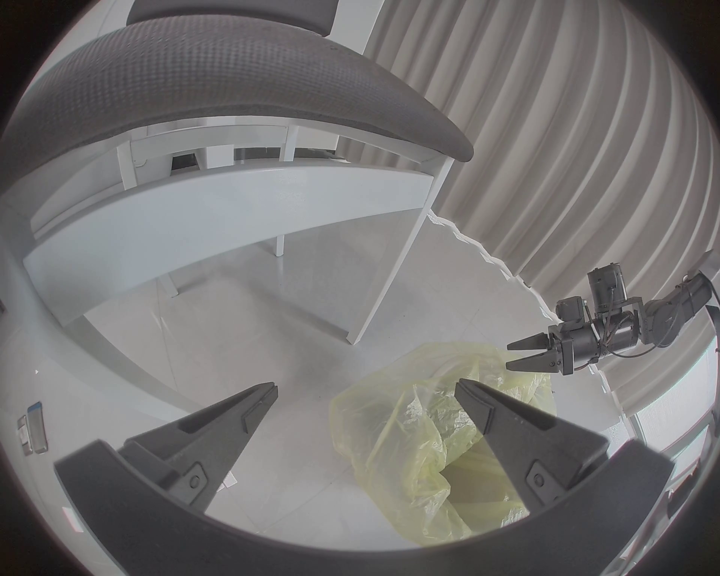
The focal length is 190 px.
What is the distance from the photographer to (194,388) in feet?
0.944

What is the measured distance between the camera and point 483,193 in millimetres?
998

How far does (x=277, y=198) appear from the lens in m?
0.088

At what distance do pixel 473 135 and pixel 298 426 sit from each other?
5.147ft

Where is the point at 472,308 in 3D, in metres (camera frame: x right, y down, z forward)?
(0.450, 0.074, 0.713)

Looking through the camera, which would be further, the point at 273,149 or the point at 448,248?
the point at 273,149

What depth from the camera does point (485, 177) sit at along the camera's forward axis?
97.0 cm

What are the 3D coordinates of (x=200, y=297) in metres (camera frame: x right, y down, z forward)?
(-0.422, 0.021, 0.422)

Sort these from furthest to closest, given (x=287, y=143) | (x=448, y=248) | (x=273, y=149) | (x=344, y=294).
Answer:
(x=273, y=149) → (x=448, y=248) → (x=344, y=294) → (x=287, y=143)

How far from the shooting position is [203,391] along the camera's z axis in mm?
293

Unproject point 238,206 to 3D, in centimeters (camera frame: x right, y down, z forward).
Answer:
(-5.6, -3.8, 7.6)

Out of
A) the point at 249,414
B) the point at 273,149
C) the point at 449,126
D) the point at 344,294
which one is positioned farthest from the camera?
the point at 273,149

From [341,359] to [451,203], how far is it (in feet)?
4.104

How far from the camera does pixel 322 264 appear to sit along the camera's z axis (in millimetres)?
638

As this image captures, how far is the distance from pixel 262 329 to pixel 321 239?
43.2 cm

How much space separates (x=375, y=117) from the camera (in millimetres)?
73

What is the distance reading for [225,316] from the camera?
0.414 metres

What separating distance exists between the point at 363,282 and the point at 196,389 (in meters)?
0.531

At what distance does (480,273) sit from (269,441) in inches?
44.06

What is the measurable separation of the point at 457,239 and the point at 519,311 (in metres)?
0.596

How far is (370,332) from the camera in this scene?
51.1 centimetres

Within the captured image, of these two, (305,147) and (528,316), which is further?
(305,147)

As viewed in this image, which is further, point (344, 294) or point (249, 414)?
point (344, 294)
